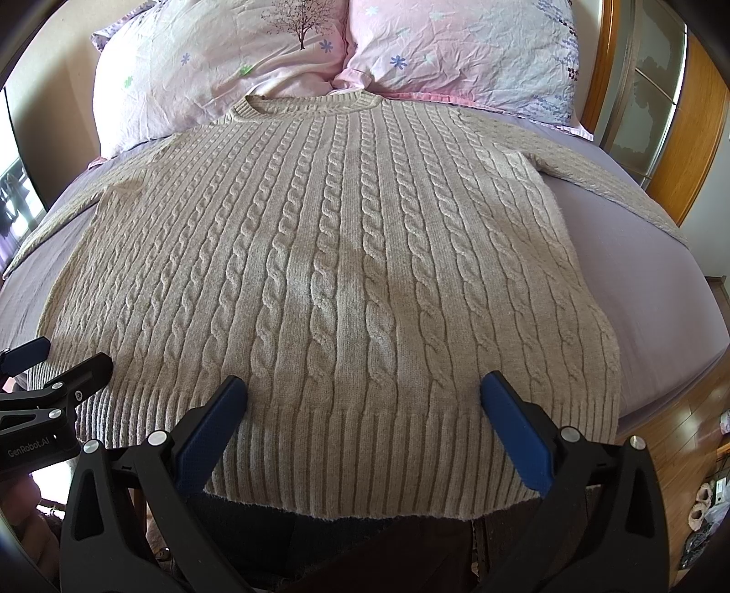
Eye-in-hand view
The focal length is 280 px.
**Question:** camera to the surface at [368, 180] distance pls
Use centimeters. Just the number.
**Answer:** 20.1

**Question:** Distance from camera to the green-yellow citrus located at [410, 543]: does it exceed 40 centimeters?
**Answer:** can't see any green-yellow citrus

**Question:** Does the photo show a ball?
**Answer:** no

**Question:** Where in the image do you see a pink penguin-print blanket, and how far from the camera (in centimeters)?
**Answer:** not in view

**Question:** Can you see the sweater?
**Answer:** yes

